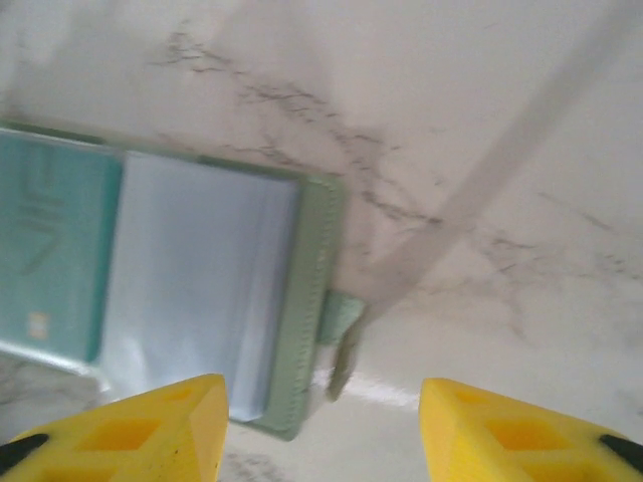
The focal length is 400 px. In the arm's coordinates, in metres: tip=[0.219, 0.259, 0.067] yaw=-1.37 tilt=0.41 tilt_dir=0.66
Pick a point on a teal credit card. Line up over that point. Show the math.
Teal credit card: at (58, 185)
Where the gripper would land: (354, 329)
Offset right in the picture: about -0.115 m
Offset up in the picture: about 0.055 m
Picture right, in the arm's axes = (cos(yaw), sin(yaw)) = (cos(-1.37), sin(-1.37)) = (0.199, -0.980)
Picture up, in the arm's axes = (-sin(yaw), cos(yaw)) = (0.980, 0.199)
Move = offset right * picture right + offset up * picture up = -0.115 * (0.199, -0.980) + 0.055 * (0.980, 0.199) = (0.031, 0.124) m
Goal = tip + move = (0.219, 0.259) + (0.031, 0.124) = (0.250, 0.383) m
Distance to move = sqrt(0.031^2 + 0.124^2) = 0.128 m
Lined up to begin with (within 0.02 m)? 0.128 >= 0.02, so no
